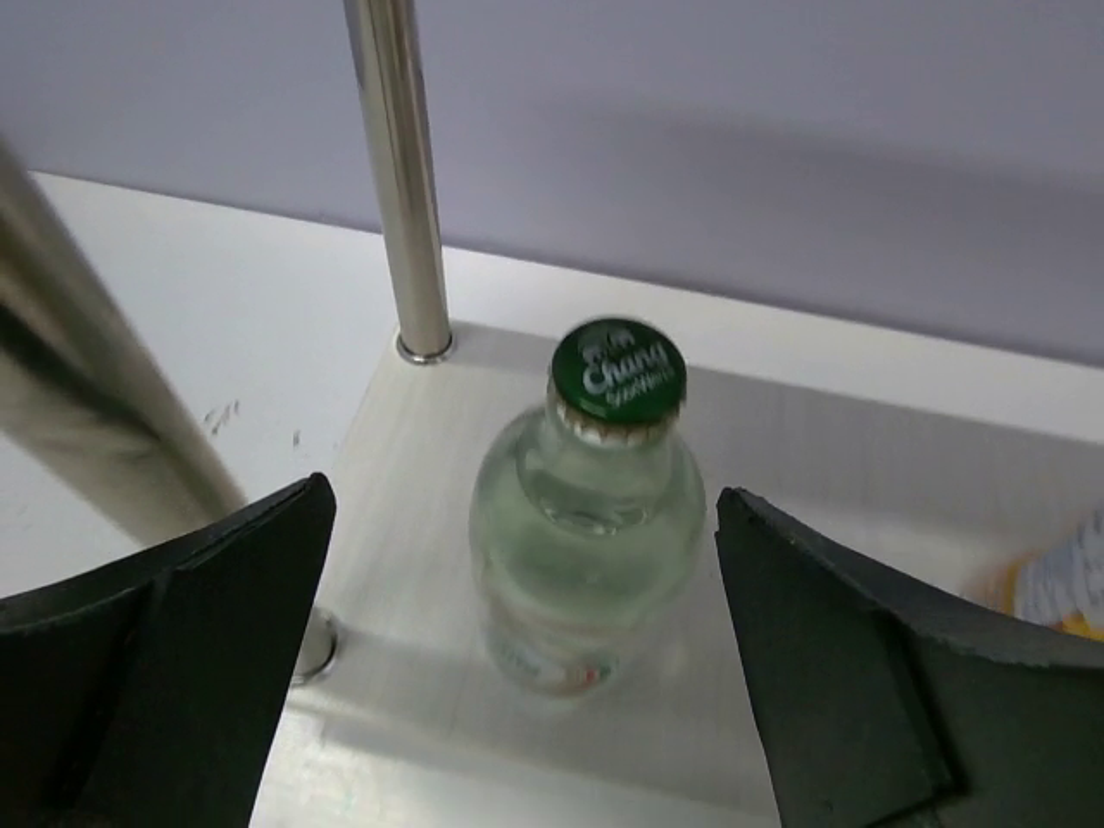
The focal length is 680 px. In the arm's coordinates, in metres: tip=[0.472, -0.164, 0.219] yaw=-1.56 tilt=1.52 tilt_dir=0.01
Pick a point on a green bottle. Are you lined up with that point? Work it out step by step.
Green bottle: pixel (589, 504)
Going straight down, the gripper lands at: (519, 526)
Gap right in the image ≈ 0.015 m
Gap up in the image ≈ 0.000 m
Image right, in the arm's axes = (cos(yaw), sin(yaw)) = (cos(-1.56), sin(-1.56)) = (0.011, -1.000)
Image up, in the arm's axes = (-sin(yaw), cos(yaw)) = (1.000, 0.011)
Move = gap right × image right + gap up × image up = 0.015 × (0.011, -1.000) + 0.000 × (1.000, 0.011) = (0.000, -0.015) m
Target = tip + move = (0.472, -0.164) + (0.000, -0.015) = (0.472, -0.179) m
Length of the move = √(0.000² + (-0.015)²) = 0.015 m
Lined up (within 0.02 m)? 0.015 < 0.02, so yes
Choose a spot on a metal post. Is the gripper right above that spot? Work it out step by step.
Metal post: pixel (382, 25)
Going straight down, the gripper lands at: (519, 526)
Gap right in the image ≈ -0.052 m
Gap up in the image ≈ 0.152 m
Image right, in the arm's axes = (cos(yaw), sin(yaw)) = (cos(-1.56), sin(-1.56)) = (0.011, -1.000)
Image up, in the arm's axes = (-sin(yaw), cos(yaw)) = (1.000, 0.011)
Move = gap right × image right + gap up × image up = -0.052 × (0.011, -1.000) + 0.152 × (1.000, 0.011) = (0.151, 0.054) m
Target = tip + move = (0.472, -0.164) + (0.151, 0.054) = (0.623, -0.110) m
Length of the move = √(0.151² + 0.054²) = 0.160 m
Lined up (within 0.02 m)? 0.160 ≥ 0.02, so no
